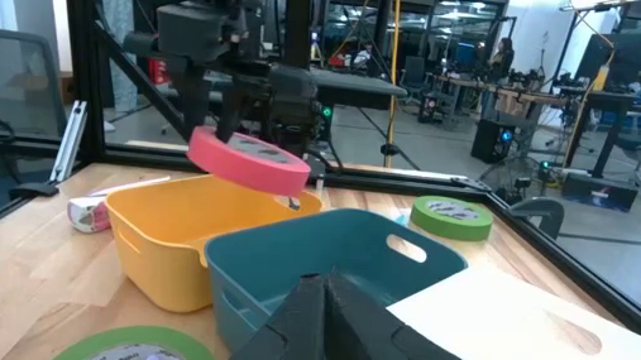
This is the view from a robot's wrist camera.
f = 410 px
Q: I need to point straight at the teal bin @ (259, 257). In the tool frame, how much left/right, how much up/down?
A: Shift 3.5 centimeters left and 11.0 centimeters down.
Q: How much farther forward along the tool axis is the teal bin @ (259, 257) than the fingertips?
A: That'd be 24.5 centimeters.
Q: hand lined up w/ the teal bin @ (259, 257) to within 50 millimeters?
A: No.
